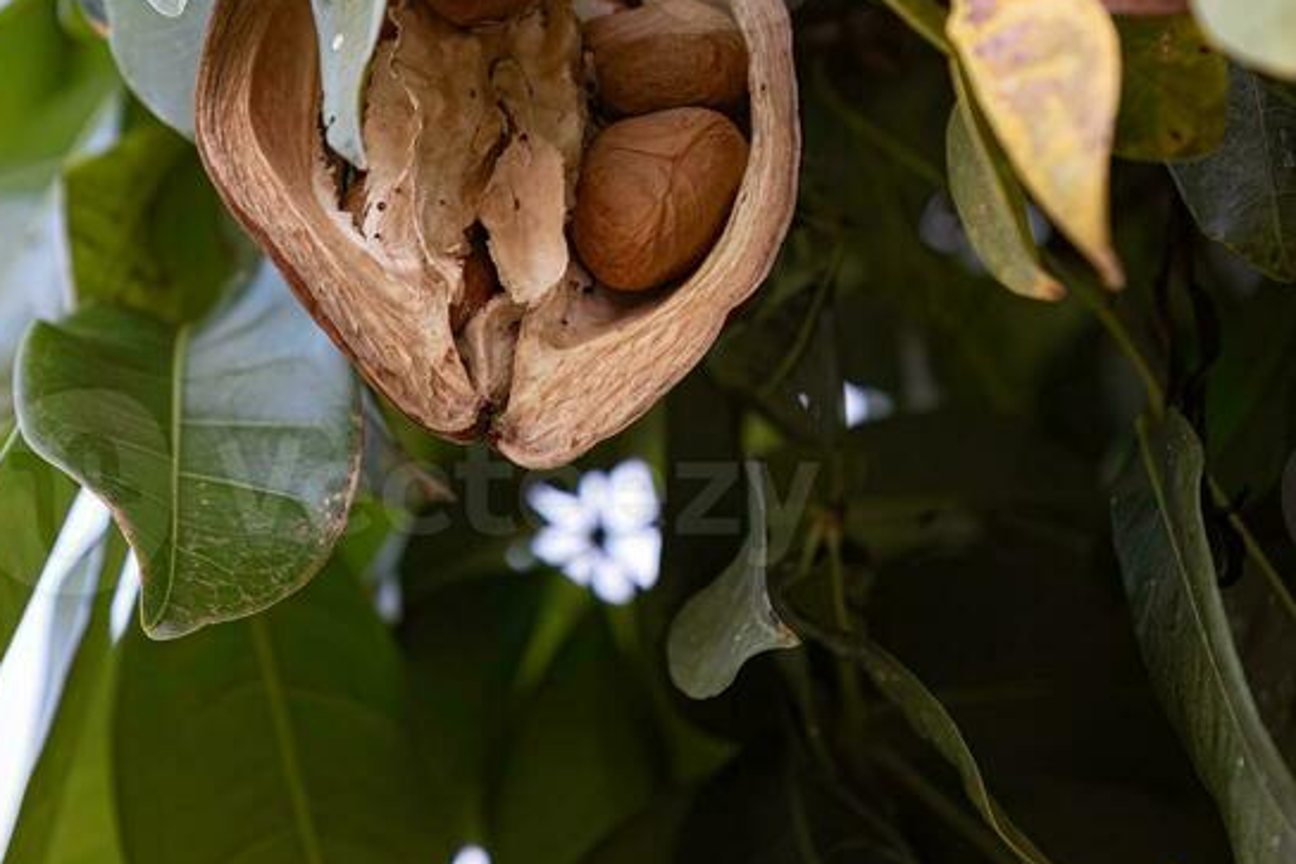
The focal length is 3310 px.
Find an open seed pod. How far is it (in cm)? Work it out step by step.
Location: (499, 167)
Opposite edges: (246, 229), (794, 96)
Span in the image = √((794 − 246)² + (229 − 96)²) = 564 px
Actual span ≈ 8.7 cm
Depth = focal length × actual span ÷ span in the image = 3310 × 8.7 ÷ 564 = 51.1 cm
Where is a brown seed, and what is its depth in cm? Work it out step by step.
Location: (656, 196)
Opposite edges: (594, 274), (718, 115)
Span in the image = √((718 − 594)² + (274 − 115)²) = 202 px
Actual span ≈ 3.1 cm
Depth = focal length × actual span ÷ span in the image = 3310 × 3.1 ÷ 202 = 50.8 cm
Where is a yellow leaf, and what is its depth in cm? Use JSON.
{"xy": [1047, 96], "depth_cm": 43.1}
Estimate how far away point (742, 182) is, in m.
0.51
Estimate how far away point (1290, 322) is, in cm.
61.3
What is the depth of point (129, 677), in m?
0.63
